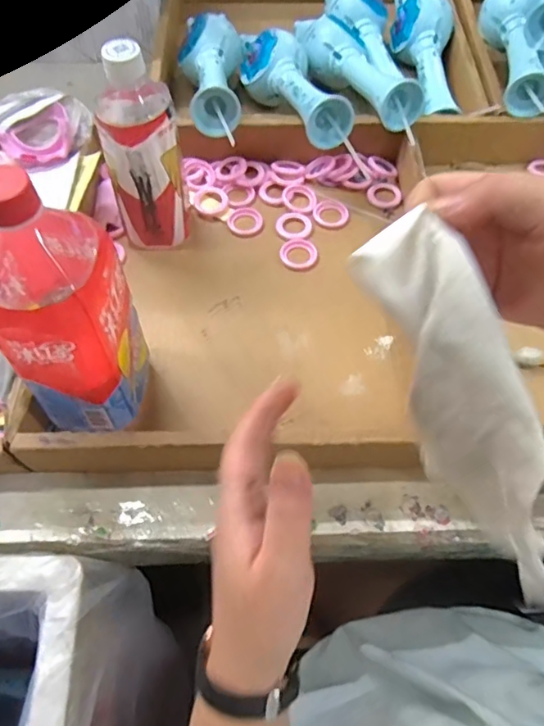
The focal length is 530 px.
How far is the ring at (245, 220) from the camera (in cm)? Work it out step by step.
Edges: (226, 222), (263, 222)
Physical size ~ 3.9 cm
Apparent size = 263 - 226 = 37 px
Depth = focal length * physical size / apparent size = 530 * 3.9 / 37 = 55.9 cm
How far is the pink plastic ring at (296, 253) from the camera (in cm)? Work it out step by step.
Edges: (278, 255), (318, 255)
Physical size ~ 4.0 cm
Apparent size = 318 - 278 = 40 px
Depth = focal length * physical size / apparent size = 530 * 4.0 / 40 = 53.0 cm
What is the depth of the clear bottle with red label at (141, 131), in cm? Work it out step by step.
Edges: (123, 38), (153, 250)
Physical size ~ 19.3 cm
Apparent size = sqrt((153 - 123)**2 + (250 - 38)**2) = 214 px
Depth = focal length * physical size / apparent size = 530 * 19.3 / 214 = 47.8 cm
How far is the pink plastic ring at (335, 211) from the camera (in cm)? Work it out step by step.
Edges: (312, 214), (349, 214)
Physical size ~ 4.0 cm
Apparent size = 349 - 312 = 37 px
Depth = focal length * physical size / apparent size = 530 * 4.0 / 37 = 57.3 cm
